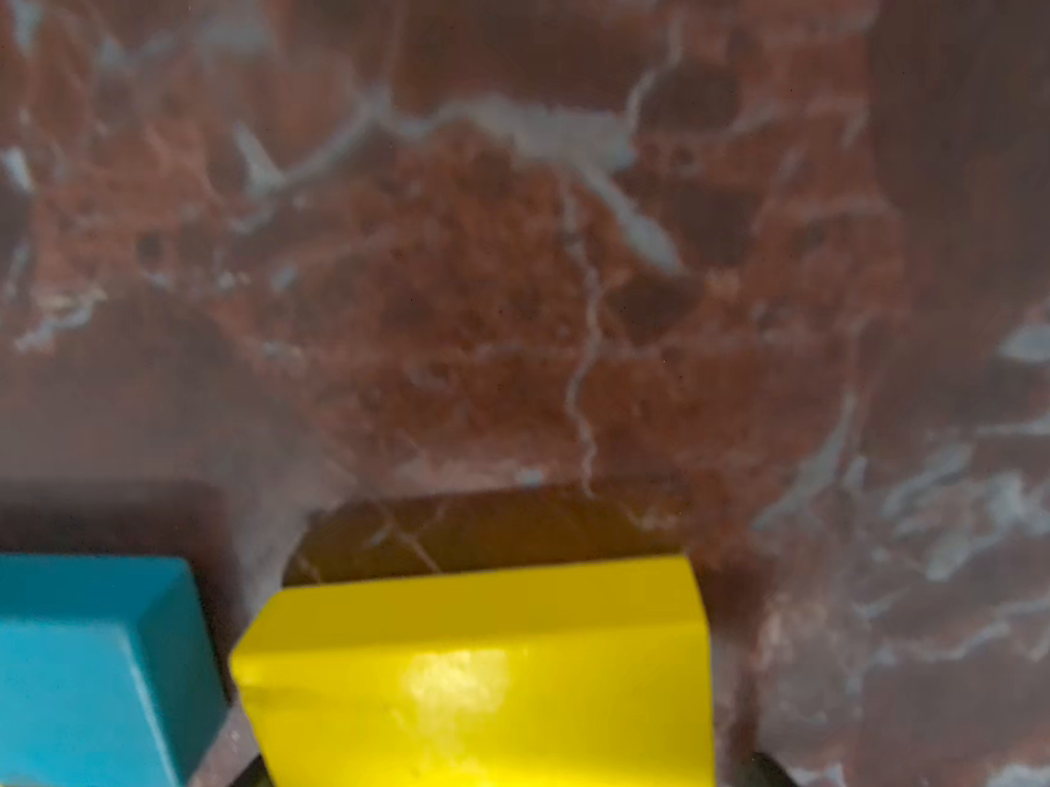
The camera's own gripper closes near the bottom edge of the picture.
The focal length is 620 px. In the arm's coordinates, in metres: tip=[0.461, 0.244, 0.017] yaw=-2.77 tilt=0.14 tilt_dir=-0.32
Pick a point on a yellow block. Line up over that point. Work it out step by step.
Yellow block: at (512, 694)
Spot straight below the gripper: (515, 744)
Gap right in the image: about 0.001 m
Gap up in the image: about 0.025 m
Image right, in the arm's axes = (cos(yaw), sin(yaw)) = (cos(-2.77), sin(-2.77)) = (-0.932, -0.363)
Image up, in the arm's axes = (-sin(yaw), cos(yaw)) = (0.363, -0.932)
Move = gap right * image right + gap up * image up = 0.001 * (-0.932, -0.363) + 0.025 * (0.363, -0.932) = (0.008, -0.024) m
New position = tip + move = (0.461, 0.244) + (0.008, -0.024) = (0.469, 0.220) m
Distance to move = sqrt(0.008^2 + (-0.024)^2) = 0.025 m
Lined up already (within 0.02 m)? 0.025 >= 0.02, so no
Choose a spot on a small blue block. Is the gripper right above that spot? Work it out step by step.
Small blue block: at (32, 671)
Spot straight below the gripper: (515, 744)
Gap right in the image: about -0.064 m
Gap up in the image: about 0.022 m
Image right, in the arm's axes = (cos(yaw), sin(yaw)) = (cos(-2.77), sin(-2.77)) = (-0.932, -0.363)
Image up, in the arm's axes = (-sin(yaw), cos(yaw)) = (0.363, -0.932)
Move = gap right * image right + gap up * image up = -0.064 * (-0.932, -0.363) + 0.022 * (0.363, -0.932) = (0.068, 0.003) m
New position = tip + move = (0.461, 0.244) + (0.068, 0.003) = (0.529, 0.247) m
Distance to move = sqrt(0.068^2 + 0.003^2) = 0.068 m
Lined up (within 0.02 m)? 0.068 >= 0.02, so no
